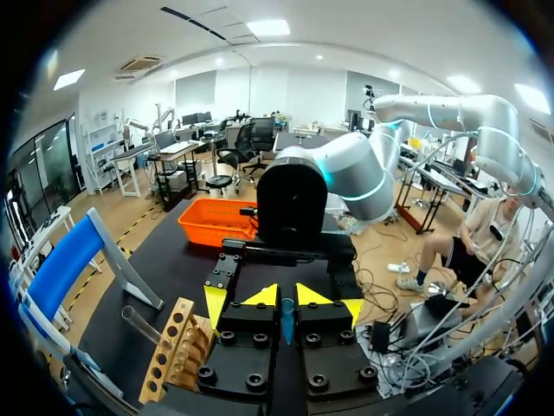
**Question:** How far into the scene is the point at (283, 147), counting from the camera?
**Answer:** About 1.7 meters

**Question:** how far away is the point at (192, 84) from the camera in this shot
**Answer:** About 4.0 meters

**Question:** Which has more distance from the camera: the point at (351, 281) or the point at (135, 241)?
**Answer:** The point at (135, 241)

**Question:** Straight-line distance, the point at (283, 147) to the point at (135, 241)?
**Answer:** About 1.9 meters

**Question:** distance from camera to the point at (197, 211)?
**Answer:** About 0.6 meters

